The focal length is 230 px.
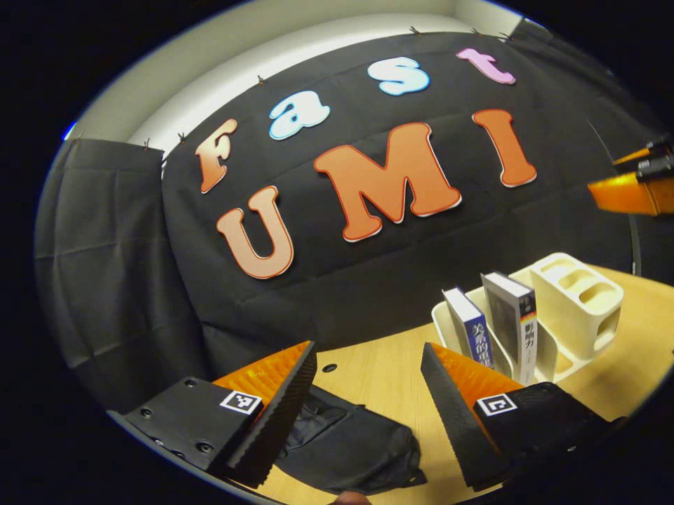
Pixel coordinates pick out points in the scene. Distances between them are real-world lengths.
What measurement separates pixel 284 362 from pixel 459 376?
0.325ft

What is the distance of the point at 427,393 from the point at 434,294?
38.9cm

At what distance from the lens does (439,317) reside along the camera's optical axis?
430 mm

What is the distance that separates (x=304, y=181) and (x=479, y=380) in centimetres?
73.7

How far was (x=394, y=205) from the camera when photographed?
0.642 m

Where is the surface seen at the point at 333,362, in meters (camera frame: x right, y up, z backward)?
(-0.026, -0.456, -0.738)

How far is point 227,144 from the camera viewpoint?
0.782m

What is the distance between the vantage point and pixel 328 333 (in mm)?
827

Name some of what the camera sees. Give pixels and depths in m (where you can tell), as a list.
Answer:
- blue book (474, 330): 0.258 m
- white bookshelf (576, 294)
- wooden table (376, 372): 0.572 m
- black schoolbag (348, 442)
- dark book (517, 315)

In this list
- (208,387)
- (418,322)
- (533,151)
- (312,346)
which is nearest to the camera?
(208,387)

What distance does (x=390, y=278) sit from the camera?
2.317 ft

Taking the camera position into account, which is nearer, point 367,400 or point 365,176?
point 367,400

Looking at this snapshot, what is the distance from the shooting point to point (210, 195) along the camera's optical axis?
0.850m

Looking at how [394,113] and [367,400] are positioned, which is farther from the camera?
[394,113]

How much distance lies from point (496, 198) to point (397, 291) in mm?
472

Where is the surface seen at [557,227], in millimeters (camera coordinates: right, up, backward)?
(701, 100, -458)

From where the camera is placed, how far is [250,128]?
734 mm

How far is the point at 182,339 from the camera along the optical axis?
0.781m
